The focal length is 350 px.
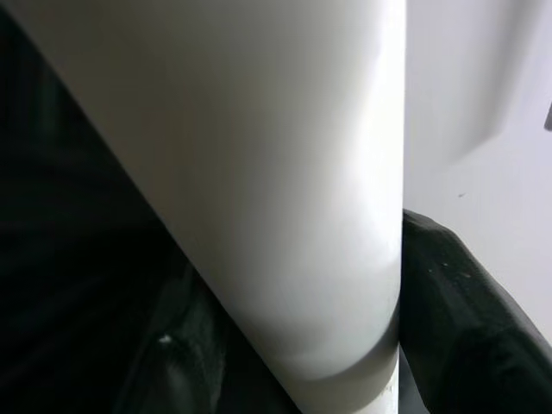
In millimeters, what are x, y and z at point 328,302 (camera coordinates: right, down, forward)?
(8, 16, 58)

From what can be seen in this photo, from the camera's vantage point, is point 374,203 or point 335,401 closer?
point 374,203

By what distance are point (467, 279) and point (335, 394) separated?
0.037 meters

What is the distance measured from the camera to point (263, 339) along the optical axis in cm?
6.6

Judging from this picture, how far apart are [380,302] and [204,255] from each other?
3.2 centimetres

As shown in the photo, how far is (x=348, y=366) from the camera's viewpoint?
0.069 meters

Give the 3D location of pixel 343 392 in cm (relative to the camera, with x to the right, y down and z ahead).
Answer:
(1.4, 4.0, 7.5)

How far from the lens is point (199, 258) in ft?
0.197

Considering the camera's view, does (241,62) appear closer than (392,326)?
Yes

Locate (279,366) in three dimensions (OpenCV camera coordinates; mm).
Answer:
(0, 33, 71)

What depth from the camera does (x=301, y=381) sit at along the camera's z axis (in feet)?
0.238

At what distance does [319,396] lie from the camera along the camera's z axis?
76mm

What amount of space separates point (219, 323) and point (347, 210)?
0.107 ft

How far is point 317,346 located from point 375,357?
0.61 inches

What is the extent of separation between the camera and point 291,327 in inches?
2.44

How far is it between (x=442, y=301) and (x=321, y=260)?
0.079 feet

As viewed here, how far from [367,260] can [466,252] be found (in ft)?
0.081

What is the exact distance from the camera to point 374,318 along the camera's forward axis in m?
0.064

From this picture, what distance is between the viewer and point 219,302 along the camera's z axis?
65 mm

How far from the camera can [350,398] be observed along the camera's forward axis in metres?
0.077
